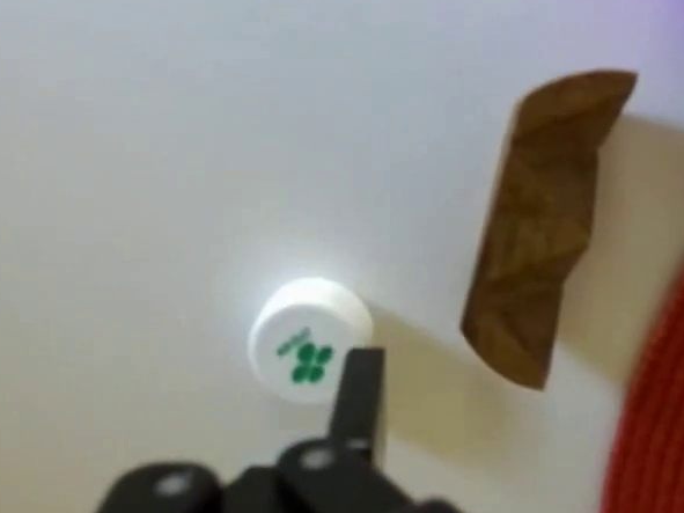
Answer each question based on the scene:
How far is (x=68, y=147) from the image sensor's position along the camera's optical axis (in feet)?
0.73

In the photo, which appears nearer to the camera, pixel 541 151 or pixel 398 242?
pixel 541 151

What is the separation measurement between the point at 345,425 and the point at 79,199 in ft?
0.41

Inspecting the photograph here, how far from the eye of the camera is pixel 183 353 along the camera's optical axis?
0.761 ft

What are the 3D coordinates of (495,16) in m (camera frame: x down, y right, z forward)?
(-0.055, 0.035, 0.194)

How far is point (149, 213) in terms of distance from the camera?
0.22m

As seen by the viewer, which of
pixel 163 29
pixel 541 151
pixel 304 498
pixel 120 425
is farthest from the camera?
pixel 120 425

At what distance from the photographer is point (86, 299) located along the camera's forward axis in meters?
0.23

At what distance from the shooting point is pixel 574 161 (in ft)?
0.60

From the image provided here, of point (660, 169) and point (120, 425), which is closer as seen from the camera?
point (660, 169)

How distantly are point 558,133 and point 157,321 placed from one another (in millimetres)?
116

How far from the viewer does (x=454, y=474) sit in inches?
8.98

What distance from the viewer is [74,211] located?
22.6 centimetres

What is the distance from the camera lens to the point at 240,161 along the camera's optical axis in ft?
0.70

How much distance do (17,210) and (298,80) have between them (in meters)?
0.08

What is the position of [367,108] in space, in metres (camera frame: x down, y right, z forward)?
(-0.035, 0.006, 0.205)

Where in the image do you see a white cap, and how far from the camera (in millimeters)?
(307, 336), 210 millimeters

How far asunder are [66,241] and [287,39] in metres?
0.08
